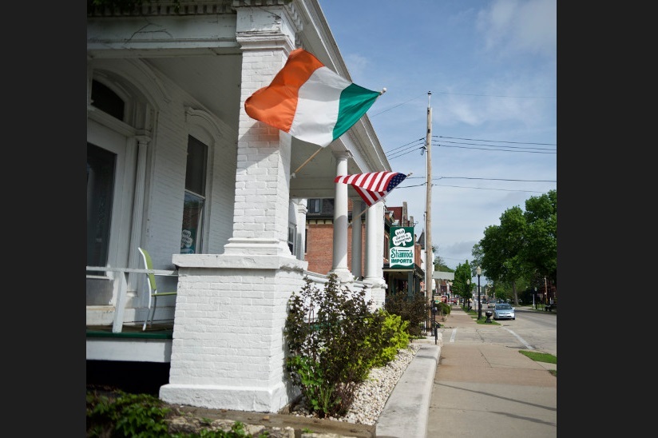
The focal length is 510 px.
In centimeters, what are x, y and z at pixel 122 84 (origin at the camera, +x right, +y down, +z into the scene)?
(-332, -216, 812)

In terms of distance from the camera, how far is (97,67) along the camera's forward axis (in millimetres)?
7441

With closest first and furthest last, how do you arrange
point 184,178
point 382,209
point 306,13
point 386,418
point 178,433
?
point 178,433
point 386,418
point 306,13
point 184,178
point 382,209

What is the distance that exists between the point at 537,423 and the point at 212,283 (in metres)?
4.56

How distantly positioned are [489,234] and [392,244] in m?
53.4

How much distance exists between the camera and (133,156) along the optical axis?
8438mm

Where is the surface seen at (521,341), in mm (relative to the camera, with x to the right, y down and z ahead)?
(7476, 4752, 19594)

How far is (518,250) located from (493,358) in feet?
184

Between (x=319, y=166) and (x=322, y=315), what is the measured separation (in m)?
7.88

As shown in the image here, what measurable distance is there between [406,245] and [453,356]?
6.14 metres

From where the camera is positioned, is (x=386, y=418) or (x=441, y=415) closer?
(x=386, y=418)

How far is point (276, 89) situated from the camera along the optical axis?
605 centimetres

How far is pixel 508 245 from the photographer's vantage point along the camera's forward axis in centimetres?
6638

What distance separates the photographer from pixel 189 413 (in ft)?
17.0

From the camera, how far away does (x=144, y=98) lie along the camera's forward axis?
8.45 meters

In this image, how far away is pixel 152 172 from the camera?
8617 mm

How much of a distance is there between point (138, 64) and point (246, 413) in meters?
5.70

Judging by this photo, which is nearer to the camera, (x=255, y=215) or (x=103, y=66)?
(x=255, y=215)

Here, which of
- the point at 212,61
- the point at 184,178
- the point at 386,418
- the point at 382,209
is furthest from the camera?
the point at 382,209

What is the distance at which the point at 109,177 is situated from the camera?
8086mm

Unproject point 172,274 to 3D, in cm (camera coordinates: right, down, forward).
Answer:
(-185, 66, 597)

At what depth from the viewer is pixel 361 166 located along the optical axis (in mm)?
13023

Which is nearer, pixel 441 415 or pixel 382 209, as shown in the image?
pixel 441 415
